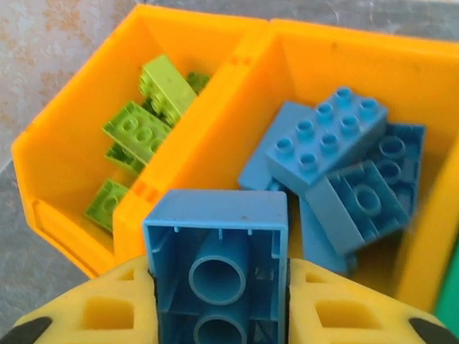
- Which lies at a shorter distance from the camera: the longer blue brick near <255, 177> or the light blue lego near <217, 243>?
- The light blue lego.
- Can you estimate how wide the small square blue brick near <353, 203> actually is? Roughly is fine.
- 4 cm.
- How far away from the viewer does the light blue brick near <319, 251> sit? Roughly is fine.
- 17 cm.
